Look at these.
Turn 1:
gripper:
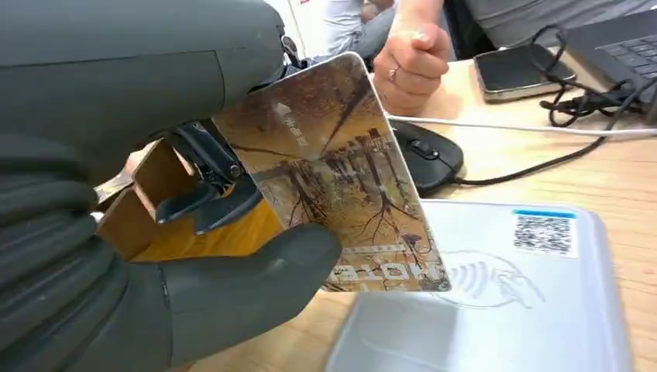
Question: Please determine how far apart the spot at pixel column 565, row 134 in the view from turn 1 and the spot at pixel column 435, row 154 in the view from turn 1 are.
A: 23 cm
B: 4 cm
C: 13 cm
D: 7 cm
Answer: D

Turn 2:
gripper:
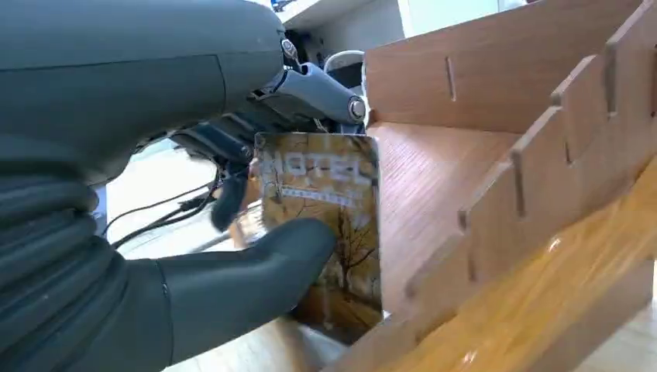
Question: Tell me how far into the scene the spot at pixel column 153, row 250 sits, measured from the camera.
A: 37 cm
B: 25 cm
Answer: A

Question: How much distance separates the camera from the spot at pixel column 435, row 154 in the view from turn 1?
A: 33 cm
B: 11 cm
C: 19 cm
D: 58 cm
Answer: C

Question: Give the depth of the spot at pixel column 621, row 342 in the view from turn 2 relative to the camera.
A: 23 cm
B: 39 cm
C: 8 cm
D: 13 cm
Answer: D

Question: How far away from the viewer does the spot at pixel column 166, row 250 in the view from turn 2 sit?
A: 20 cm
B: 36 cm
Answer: B

